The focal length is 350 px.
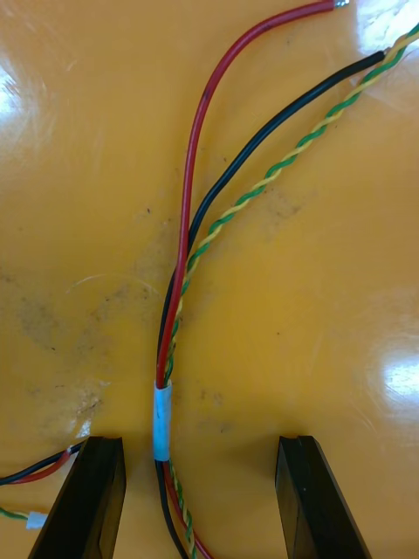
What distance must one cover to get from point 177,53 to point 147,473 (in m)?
0.114

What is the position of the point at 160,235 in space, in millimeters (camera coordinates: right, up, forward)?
(-10, 11, 84)

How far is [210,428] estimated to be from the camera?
0.334 feet

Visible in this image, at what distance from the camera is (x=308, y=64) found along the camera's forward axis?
7.3cm

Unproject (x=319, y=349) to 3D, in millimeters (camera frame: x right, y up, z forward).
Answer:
(32, -19, 94)

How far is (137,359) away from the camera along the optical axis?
0.309ft

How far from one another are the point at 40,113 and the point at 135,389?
0.073 meters

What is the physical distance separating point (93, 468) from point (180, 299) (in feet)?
0.161

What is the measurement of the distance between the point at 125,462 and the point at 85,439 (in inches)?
0.56

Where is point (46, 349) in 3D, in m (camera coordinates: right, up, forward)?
(-0.042, -0.019, 0.093)

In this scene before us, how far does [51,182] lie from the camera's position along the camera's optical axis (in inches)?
3.15

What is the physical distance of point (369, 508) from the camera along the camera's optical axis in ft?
0.369

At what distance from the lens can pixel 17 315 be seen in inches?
3.54

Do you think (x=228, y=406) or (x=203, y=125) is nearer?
(x=203, y=125)

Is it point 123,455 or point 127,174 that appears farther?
point 123,455

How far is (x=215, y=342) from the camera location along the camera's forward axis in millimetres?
93

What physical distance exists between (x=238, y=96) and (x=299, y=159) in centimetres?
1.9

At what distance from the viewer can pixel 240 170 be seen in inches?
3.14

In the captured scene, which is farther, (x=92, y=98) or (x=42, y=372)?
(x=42, y=372)

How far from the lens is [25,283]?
87 mm

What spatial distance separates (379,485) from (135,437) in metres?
0.079
